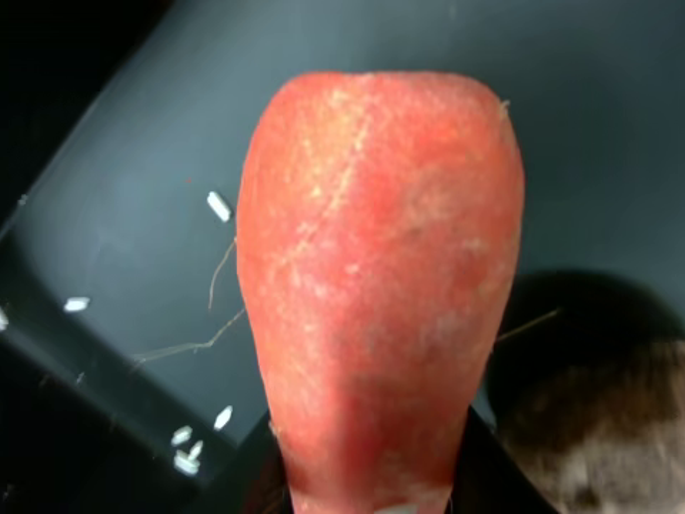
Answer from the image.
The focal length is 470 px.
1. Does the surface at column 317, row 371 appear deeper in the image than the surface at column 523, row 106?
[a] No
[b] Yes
[a]
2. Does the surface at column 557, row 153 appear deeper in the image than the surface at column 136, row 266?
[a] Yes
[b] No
[b]
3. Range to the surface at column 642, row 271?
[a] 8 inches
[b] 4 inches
[b]
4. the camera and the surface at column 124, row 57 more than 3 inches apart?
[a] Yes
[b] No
[a]
